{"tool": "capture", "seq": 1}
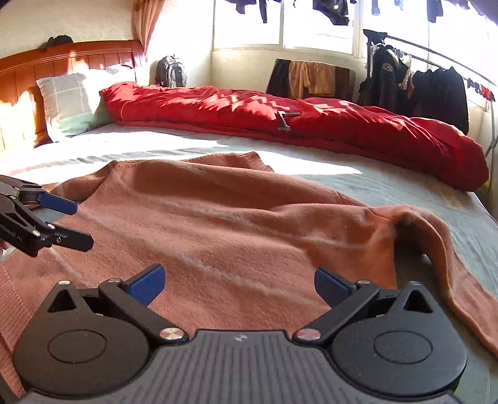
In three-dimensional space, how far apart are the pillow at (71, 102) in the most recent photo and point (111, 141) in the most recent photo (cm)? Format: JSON {"estimate_cm": 51.4}
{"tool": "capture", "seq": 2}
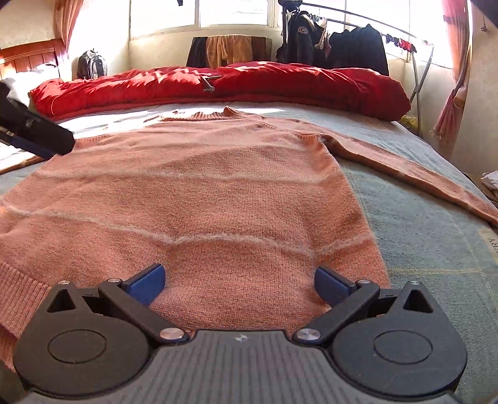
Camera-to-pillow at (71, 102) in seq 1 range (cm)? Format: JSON {"estimate_cm": 84.6}
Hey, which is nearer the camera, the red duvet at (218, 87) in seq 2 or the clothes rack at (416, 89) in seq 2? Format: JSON {"estimate": "red duvet"}
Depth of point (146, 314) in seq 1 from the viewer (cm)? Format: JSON {"estimate_cm": 6.6}
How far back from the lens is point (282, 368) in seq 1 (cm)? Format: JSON {"estimate_cm": 4.5}
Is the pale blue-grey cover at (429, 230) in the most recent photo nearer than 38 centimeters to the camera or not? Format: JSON {"estimate": true}
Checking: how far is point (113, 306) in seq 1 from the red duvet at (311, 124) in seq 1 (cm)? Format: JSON {"estimate_cm": 72.0}
